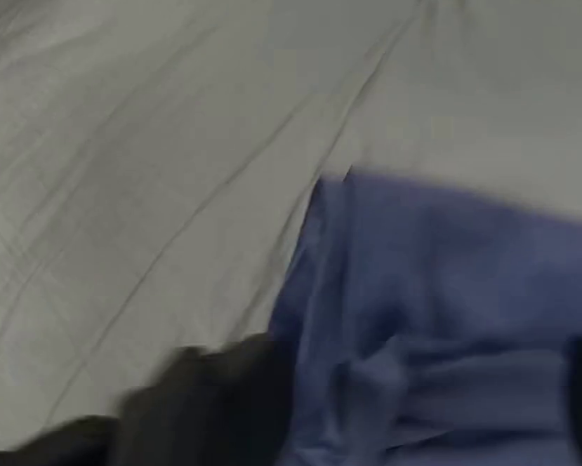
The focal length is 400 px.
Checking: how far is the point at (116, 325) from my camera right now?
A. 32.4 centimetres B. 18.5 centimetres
B. 18.5 centimetres
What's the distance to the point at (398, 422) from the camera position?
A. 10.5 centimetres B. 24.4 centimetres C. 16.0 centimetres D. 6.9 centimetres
C. 16.0 centimetres
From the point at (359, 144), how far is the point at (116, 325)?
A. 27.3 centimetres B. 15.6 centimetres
B. 15.6 centimetres
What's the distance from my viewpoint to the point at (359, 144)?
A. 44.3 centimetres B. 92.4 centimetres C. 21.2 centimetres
C. 21.2 centimetres
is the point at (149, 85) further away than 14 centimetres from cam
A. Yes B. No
A. Yes
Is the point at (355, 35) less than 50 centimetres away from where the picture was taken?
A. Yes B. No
A. Yes
